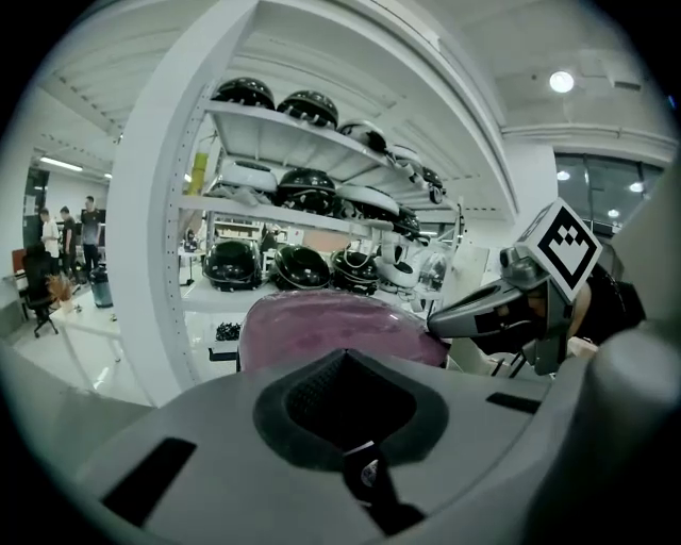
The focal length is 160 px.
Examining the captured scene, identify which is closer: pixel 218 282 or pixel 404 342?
pixel 404 342

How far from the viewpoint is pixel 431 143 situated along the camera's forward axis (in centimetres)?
167.7

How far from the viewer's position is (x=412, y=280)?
3.803ft

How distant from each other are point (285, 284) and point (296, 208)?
1.295ft

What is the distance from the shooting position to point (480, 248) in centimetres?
325.4

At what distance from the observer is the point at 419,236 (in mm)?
1013

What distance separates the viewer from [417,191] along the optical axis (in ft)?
3.63

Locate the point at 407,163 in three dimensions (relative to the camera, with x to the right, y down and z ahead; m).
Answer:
(0.373, -0.626, 0.809)

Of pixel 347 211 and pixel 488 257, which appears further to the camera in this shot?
pixel 488 257

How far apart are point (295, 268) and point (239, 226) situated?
15.727 ft

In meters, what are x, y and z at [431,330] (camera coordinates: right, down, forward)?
(0.103, 0.071, 0.169)

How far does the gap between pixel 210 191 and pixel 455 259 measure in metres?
4.69

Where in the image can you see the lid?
[330, 326]

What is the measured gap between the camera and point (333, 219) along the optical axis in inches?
28.87

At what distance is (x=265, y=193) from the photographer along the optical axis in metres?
0.61

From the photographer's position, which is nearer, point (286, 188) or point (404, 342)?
point (404, 342)

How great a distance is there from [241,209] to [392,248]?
0.77 m

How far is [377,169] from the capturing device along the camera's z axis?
0.91 meters
